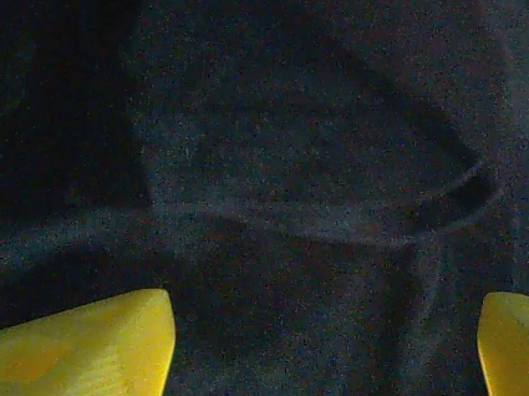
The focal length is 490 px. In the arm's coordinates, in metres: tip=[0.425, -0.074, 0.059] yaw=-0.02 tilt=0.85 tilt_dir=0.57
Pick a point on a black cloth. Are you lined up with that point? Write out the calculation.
Black cloth: at (375, 113)
Where the gripper would land if it went straight down: (212, 267)
Offset right in the image ≈ 0.061 m
Offset up in the image ≈ 0.039 m
Image right, in the arm's axes = (cos(yaw), sin(yaw)) = (cos(-0.02), sin(-0.02)) = (1.000, -0.020)
Image up, in the arm's axes = (-sin(yaw), cos(yaw)) = (0.020, 1.000)
Move = offset right * image right + offset up * image up = 0.061 * (1.000, -0.020) + 0.039 * (0.020, 1.000) = (0.062, 0.038) m
Target = tip + move = (0.425, -0.074) + (0.062, 0.038) = (0.487, -0.036) m
Distance to move = sqrt(0.062^2 + 0.038^2) = 0.073 m
Lined up (within 0.02 m)? 0.073 >= 0.02, so no
